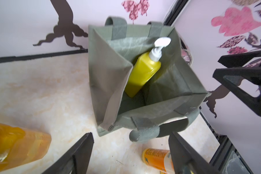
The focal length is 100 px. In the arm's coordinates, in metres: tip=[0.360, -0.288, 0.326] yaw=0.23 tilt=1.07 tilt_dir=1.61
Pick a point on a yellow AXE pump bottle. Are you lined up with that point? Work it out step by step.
Yellow AXE pump bottle: pixel (142, 73)
Spot straight below the gripper: (100, 146)
Error right in the picture ≈ 0.091 m
Error up in the picture ≈ 0.194 m
Picture right, in the arm's axes = (cos(yaw), sin(yaw)) = (cos(0.23), sin(0.23)) = (0.974, 0.228)
Picture up, in the arm's axes = (-sin(yaw), cos(yaw)) = (-0.228, 0.974)
Move = error right * picture right + error up * picture up = 0.091 * (0.974, 0.228) + 0.194 * (-0.228, 0.974) = (0.044, 0.210) m
New position = tip + move = (0.360, -0.288) + (0.044, 0.210) = (0.404, -0.078) m
Distance to move = sqrt(0.044^2 + 0.210^2) = 0.215 m
Lined up (within 0.02 m)? 0.215 >= 0.02, so no
